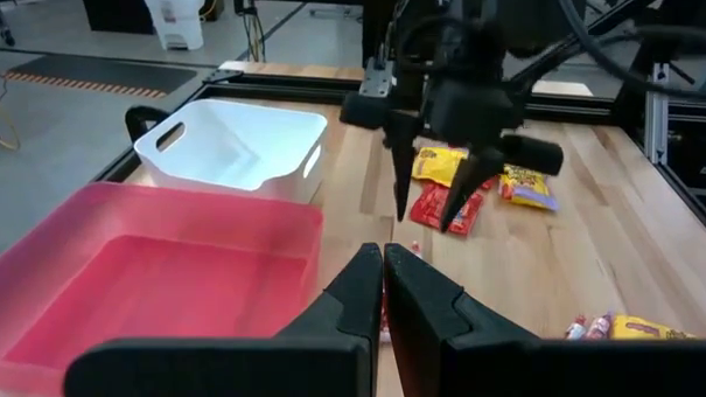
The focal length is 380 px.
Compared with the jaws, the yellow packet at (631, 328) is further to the right in the image.
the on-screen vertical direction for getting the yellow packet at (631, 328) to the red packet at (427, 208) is up
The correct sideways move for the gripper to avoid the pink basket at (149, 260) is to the right.
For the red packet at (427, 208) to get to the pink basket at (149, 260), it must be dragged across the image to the left.
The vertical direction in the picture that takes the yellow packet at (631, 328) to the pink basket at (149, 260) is up.
